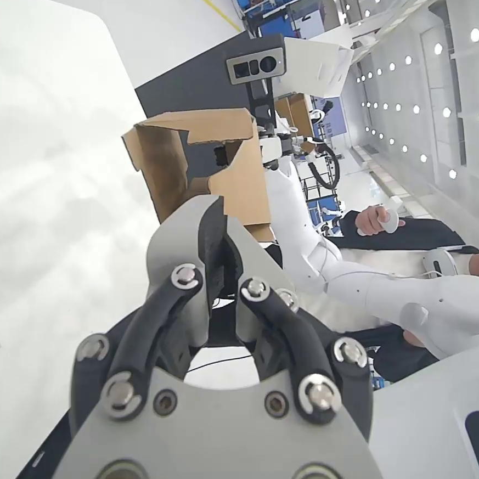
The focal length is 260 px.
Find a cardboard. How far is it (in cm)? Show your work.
Location: (155, 149)
Edges: (147, 187), (263, 170)
Size in pixels = sqrt((263 - 147)^2 + (187 - 170)^2) = 117 px
True size ≈ 7.8 cm
Distance from the camera = focal length * true size / size in pixels = 260 * 7.8 / 117 = 17.3 cm
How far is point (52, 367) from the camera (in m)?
0.339
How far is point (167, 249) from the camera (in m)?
0.102
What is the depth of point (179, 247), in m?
0.101
